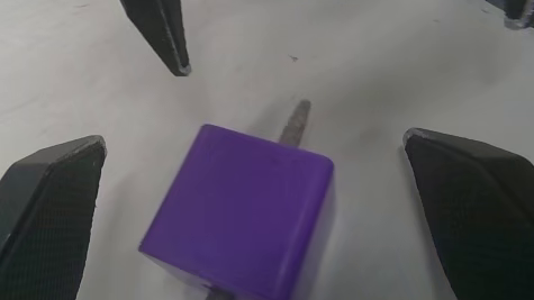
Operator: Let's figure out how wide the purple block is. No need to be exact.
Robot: My estimate is 3 centimetres.
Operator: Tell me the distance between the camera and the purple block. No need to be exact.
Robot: 8 centimetres or so.
